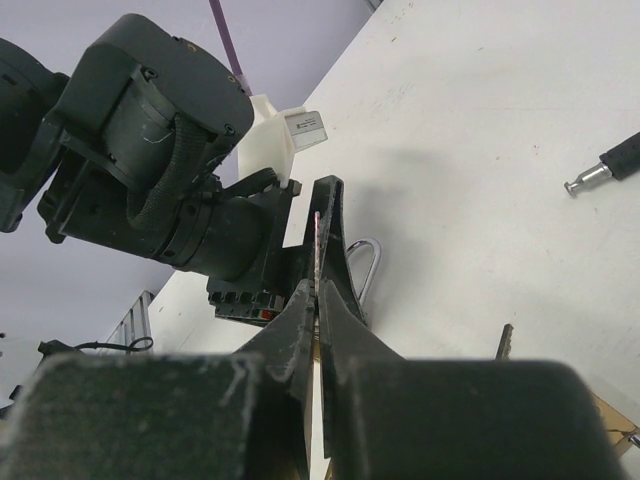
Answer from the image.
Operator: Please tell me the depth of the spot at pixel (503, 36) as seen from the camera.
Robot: I'd estimate 38.3 centimetres.
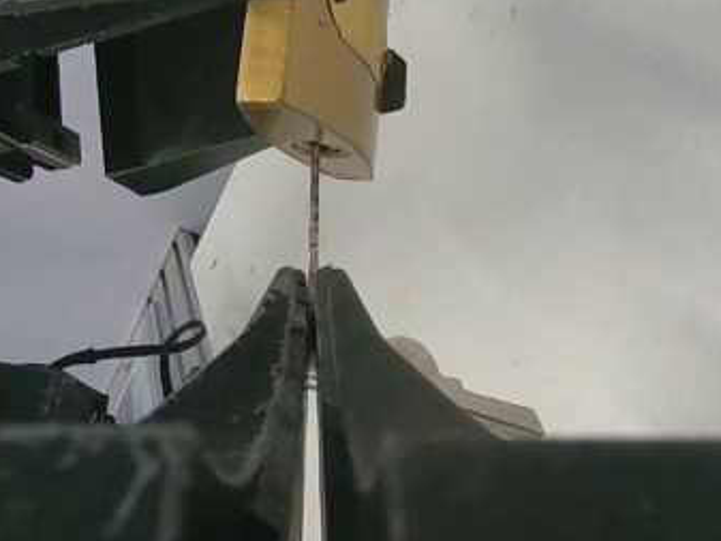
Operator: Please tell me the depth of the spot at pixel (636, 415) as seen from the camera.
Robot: I'd estimate 23.6 centimetres.
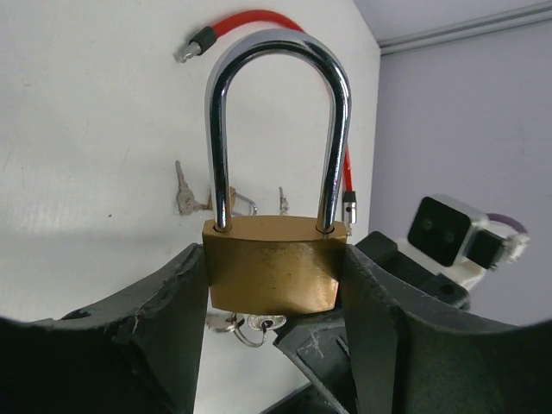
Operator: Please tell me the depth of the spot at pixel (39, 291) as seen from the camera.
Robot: I'd estimate 21.8 centimetres.
